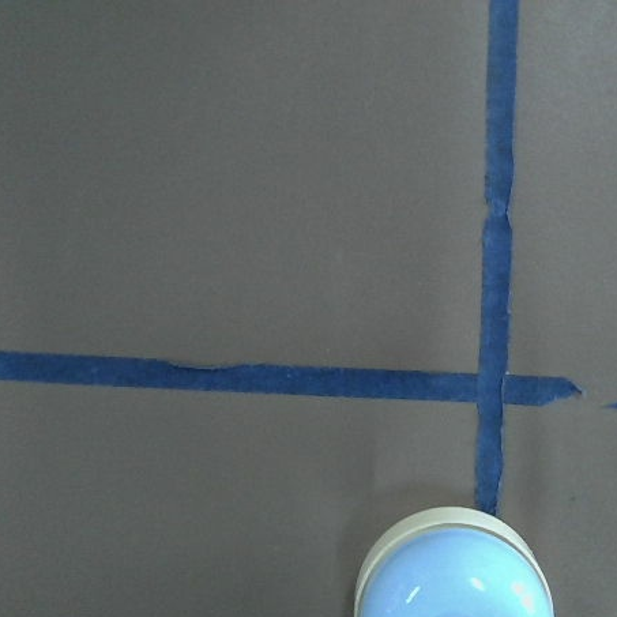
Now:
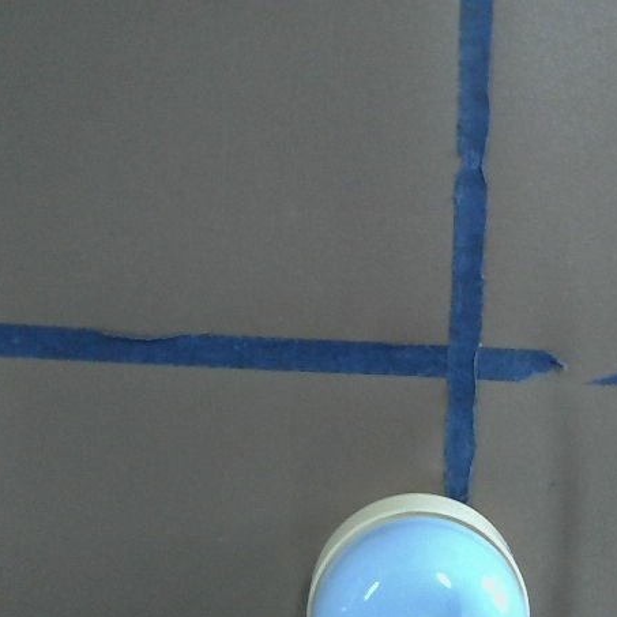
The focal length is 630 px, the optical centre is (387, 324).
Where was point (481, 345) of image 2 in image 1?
[508, 373]
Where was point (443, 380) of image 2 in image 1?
[473, 404]
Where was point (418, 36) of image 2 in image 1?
[450, 98]
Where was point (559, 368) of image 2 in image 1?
[578, 393]
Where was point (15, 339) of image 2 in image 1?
[94, 369]
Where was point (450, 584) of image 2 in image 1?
[483, 589]
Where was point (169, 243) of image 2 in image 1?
[230, 283]
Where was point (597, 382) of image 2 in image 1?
[612, 406]
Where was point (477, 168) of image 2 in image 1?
[503, 214]
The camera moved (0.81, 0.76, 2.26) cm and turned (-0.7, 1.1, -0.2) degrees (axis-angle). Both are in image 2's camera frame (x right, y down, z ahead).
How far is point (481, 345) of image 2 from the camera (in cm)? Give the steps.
Same point in image 1: (508, 373)
Lens distortion: small
Corrected for the turn = (508, 373) rotated by (0.7, -1.1, 0.2) degrees = (495, 366)
Disparity in y = 366 - 345 = 21 px
Pixels from centre = 366 - 324 = 42 px
Depth = (focal length · move down - pixels from centre · move ahead) / disparity = (630 · 0.76 - 42 · 2.26) / 21 = (478.8 - 94.92) / 21 = 383.88 / 21 = 18.3 cm
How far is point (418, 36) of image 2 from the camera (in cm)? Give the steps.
Same point in image 1: (450, 98)
Lens distortion: small
Corrected for the turn = (450, 98) rotated by (0.7, -1.1, 0.2) degrees = (439, 90)
Disparity in y = 90 - 36 = 54 px
Pixels from centre = 90 - 324 = -234 px
Depth = (focal length · move down - pixels from centre · move ahead) / disparity = (630 · 0.76 - (-234) · 2.26) / 54 = (478.8 - (-528.84)) / 54 = 1007.64 / 54 = 18.7 cm
